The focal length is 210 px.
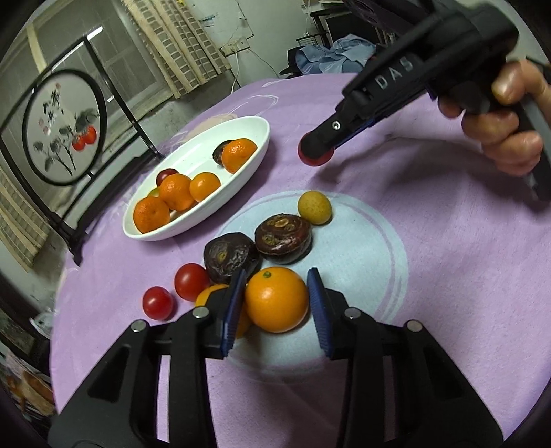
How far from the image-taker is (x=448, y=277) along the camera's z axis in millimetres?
92

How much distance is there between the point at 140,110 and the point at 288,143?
39.91 inches

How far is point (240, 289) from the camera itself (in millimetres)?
100

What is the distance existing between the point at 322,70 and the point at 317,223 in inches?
42.86

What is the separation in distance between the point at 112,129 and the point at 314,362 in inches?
48.13

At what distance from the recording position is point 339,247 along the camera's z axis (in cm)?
14.3

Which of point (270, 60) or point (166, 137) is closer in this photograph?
point (166, 137)

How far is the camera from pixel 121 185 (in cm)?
42.5

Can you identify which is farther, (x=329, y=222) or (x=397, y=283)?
(x=329, y=222)

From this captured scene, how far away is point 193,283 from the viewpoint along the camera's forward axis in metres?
0.146

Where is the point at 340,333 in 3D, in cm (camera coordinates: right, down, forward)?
(2.4, 4.2, 6.7)

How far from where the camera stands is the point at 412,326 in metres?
0.061

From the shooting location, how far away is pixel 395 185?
0.157 metres

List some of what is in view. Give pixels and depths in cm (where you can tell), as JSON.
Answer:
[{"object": "framed round painting", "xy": [65, 126]}, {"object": "white oval dish", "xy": [207, 214], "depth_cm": 19.7}, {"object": "small yellow fruit", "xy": [314, 207], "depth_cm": 15.5}]

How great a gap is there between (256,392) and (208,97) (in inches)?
49.90

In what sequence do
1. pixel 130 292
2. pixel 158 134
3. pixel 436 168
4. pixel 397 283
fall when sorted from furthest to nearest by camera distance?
1. pixel 158 134
2. pixel 130 292
3. pixel 436 168
4. pixel 397 283

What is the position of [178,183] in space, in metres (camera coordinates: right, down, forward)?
(-0.109, -0.040, 0.219)

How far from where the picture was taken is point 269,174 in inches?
9.22
